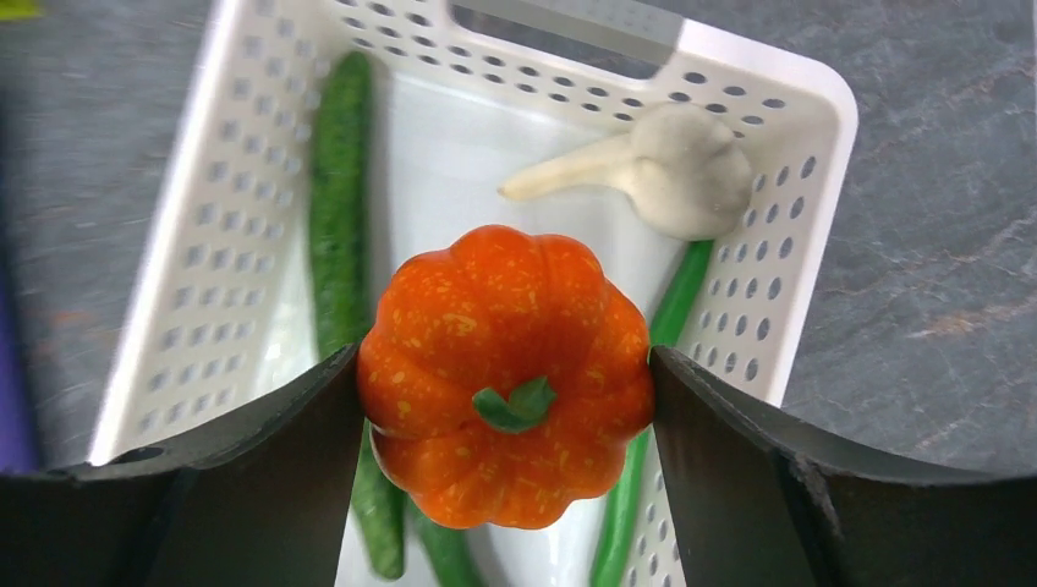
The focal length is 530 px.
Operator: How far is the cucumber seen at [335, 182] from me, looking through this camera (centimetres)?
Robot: approximately 22.2 cm
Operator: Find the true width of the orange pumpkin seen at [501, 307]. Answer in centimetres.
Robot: approximately 7.2 cm
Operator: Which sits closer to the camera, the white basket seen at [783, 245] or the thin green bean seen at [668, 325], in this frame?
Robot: the white basket
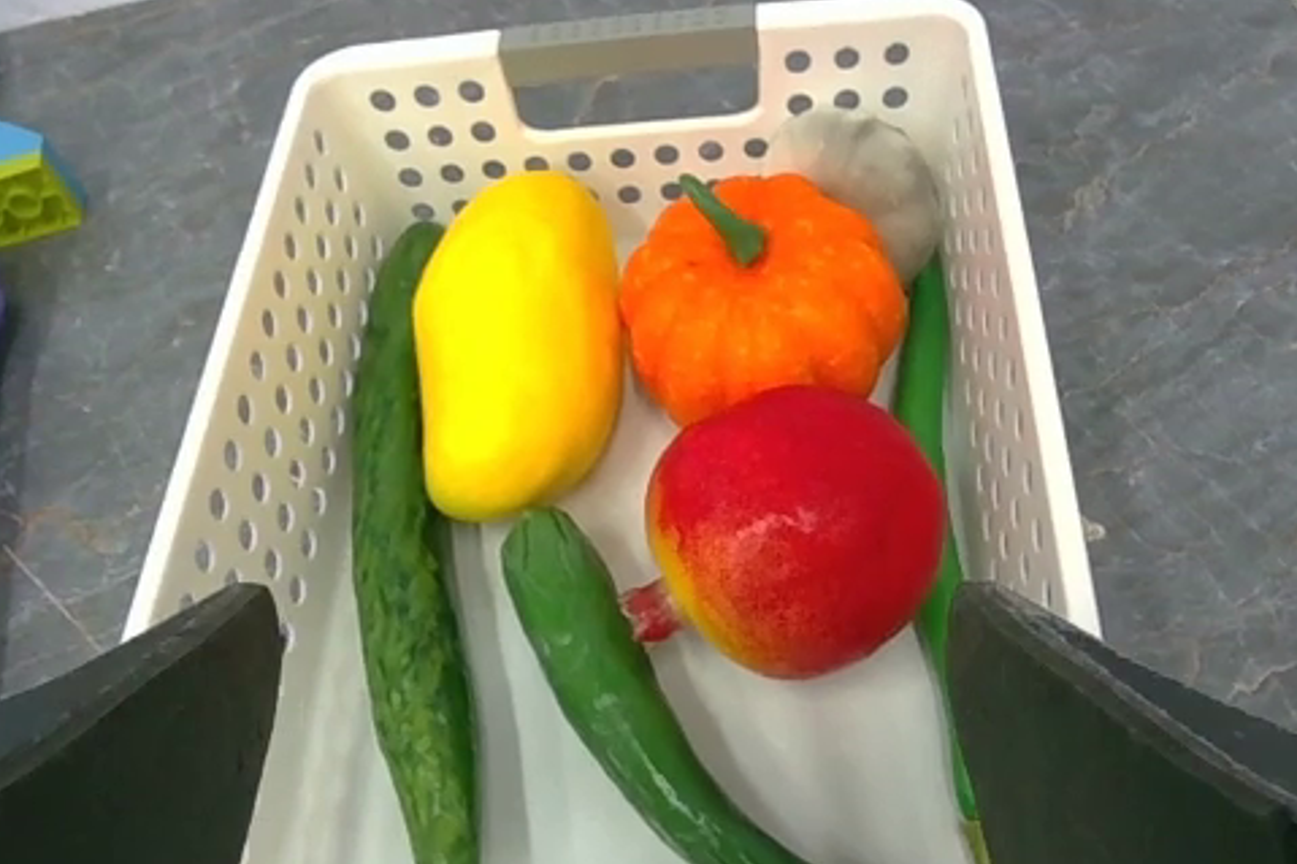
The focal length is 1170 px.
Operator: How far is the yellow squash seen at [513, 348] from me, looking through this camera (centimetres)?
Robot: approximately 33.3 cm
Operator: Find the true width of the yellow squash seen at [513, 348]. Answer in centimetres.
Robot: approximately 6.1 cm
